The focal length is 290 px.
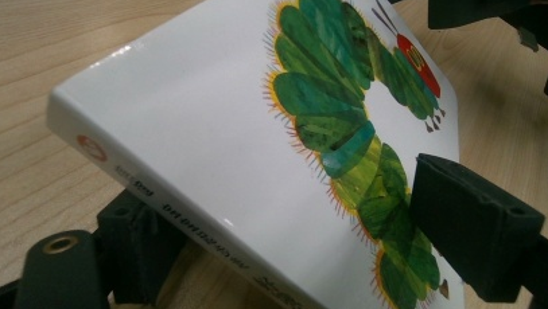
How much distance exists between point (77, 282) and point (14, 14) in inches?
5.47

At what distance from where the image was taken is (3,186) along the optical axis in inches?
3.43

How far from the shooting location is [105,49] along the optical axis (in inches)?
5.09

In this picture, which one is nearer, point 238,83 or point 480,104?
point 238,83

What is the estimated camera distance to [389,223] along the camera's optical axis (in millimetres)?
81

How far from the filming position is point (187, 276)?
9.1 centimetres

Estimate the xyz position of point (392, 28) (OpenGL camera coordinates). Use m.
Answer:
(0.065, 0.069, -0.159)

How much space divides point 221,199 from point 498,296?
63 mm

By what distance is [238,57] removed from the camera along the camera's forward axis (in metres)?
0.071

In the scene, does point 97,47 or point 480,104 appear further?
point 480,104

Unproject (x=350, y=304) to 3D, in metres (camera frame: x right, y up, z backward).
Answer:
(0.017, -0.033, -0.063)

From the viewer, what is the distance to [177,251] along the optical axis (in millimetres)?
72

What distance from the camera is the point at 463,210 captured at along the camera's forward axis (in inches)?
2.69

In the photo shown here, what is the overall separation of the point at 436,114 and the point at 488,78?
0.506 ft

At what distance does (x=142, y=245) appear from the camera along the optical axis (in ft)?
0.186

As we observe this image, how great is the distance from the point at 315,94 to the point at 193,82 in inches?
1.43

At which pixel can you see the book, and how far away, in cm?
[209,129], 5.9 cm

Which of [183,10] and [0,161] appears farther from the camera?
[183,10]
